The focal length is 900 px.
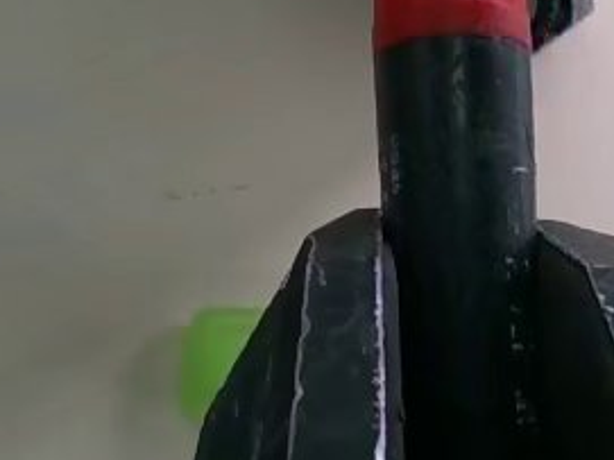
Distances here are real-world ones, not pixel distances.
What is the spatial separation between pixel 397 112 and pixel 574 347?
3.1 centimetres

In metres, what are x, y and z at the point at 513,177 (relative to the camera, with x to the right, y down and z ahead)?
(0.021, -0.005, 0.088)

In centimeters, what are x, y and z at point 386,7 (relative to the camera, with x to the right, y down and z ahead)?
(0.9, -2.4, 9.5)

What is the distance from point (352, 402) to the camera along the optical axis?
63mm

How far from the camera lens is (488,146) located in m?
0.088

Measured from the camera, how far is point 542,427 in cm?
8.2

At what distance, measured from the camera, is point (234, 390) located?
6.9 centimetres

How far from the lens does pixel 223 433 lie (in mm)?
66

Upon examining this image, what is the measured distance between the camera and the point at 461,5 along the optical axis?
0.091m

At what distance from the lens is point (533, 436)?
8.1cm

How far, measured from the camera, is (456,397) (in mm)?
81

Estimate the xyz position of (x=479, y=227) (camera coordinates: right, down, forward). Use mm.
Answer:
(17, 0, 86)

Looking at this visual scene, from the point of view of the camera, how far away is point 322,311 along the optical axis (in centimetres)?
7.3
